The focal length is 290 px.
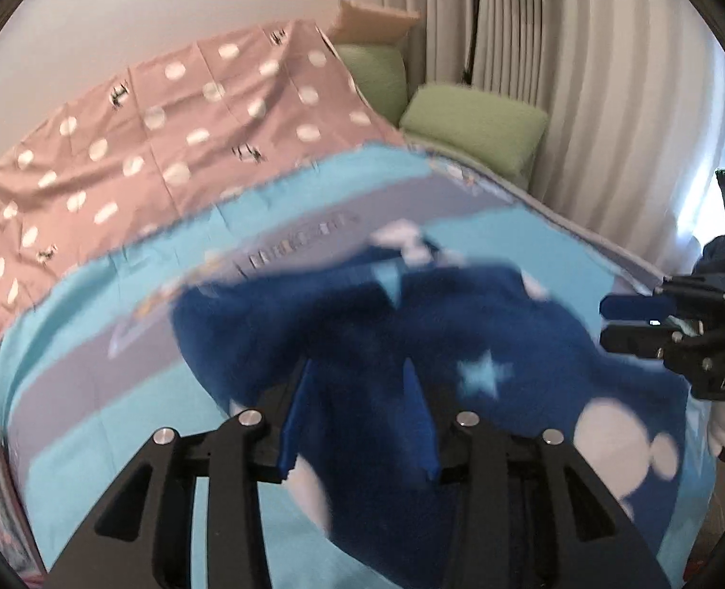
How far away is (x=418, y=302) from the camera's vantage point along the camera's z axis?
17.4 cm

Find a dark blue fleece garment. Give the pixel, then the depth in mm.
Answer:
[451,329], 163 mm

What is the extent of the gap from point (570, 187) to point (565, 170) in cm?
7.2

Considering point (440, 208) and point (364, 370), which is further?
point (440, 208)

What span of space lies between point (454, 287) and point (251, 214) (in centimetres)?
48.0

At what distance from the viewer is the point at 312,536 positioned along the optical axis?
12.9 cm

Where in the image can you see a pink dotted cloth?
[165,143]

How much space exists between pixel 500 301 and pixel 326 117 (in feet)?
2.870

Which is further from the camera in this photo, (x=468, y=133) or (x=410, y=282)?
(x=468, y=133)

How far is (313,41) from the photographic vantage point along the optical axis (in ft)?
2.597

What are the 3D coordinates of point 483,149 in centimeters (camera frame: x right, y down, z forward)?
(39.7, -46.9, 81.7)

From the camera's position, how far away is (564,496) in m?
0.041

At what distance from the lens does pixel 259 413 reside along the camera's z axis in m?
0.072

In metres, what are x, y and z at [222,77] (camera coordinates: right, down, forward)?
(-0.448, -0.701, 0.675)

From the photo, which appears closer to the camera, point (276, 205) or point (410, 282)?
point (410, 282)

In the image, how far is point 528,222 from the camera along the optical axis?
45.5cm

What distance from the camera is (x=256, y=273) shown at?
29.6cm

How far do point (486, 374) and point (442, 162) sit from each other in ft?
1.995

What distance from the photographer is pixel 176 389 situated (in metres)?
0.199
